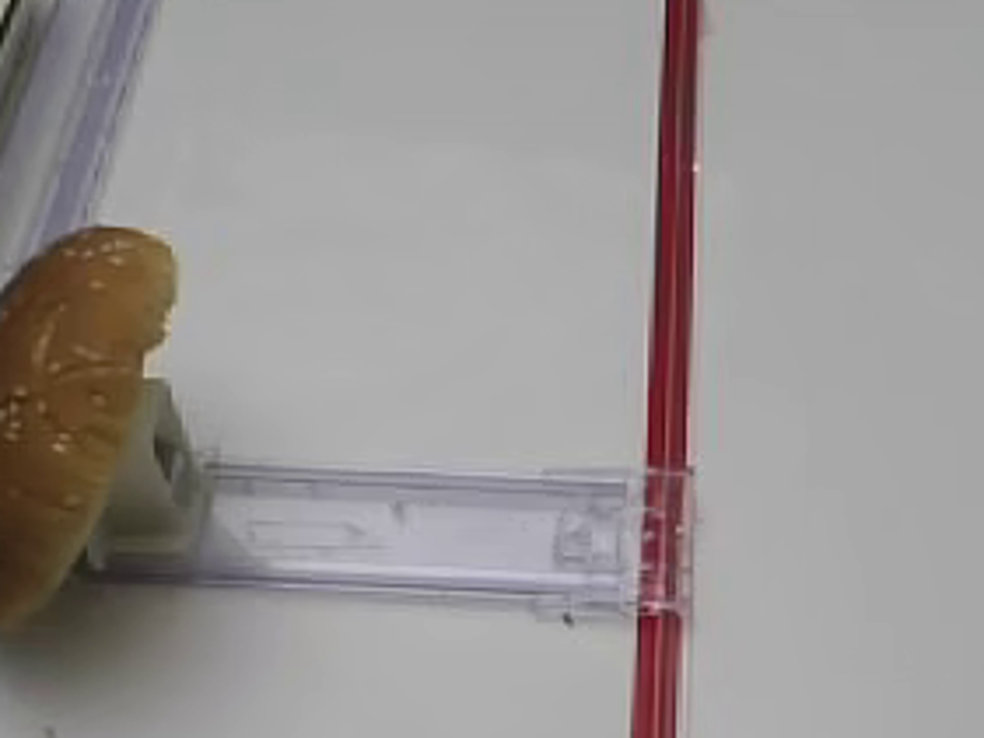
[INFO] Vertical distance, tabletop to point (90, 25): 0.0 cm
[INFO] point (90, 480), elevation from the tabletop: 6.6 cm
